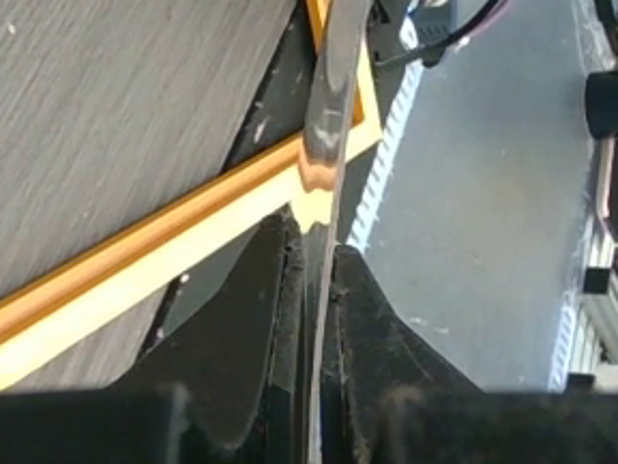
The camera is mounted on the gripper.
- farthest of point (52, 74) and point (436, 295): Point (436, 295).
- nearer of point (406, 87) and point (189, 95): Point (189, 95).
- point (423, 59) camera depth: 62 cm.
- estimated depth of point (372, 263): 56 cm.
- spatial distance point (52, 74) to point (406, 87): 29 cm.
- true distance point (436, 295) to point (372, 263): 9 cm.
